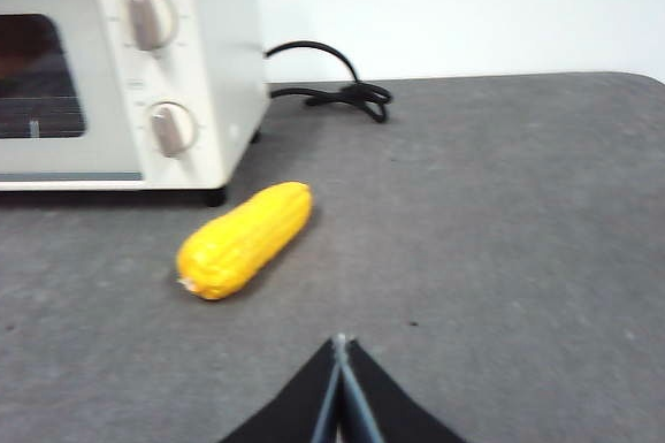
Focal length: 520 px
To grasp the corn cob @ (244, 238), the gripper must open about 4 centimeters.
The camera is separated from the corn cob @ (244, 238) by 33 centimeters.
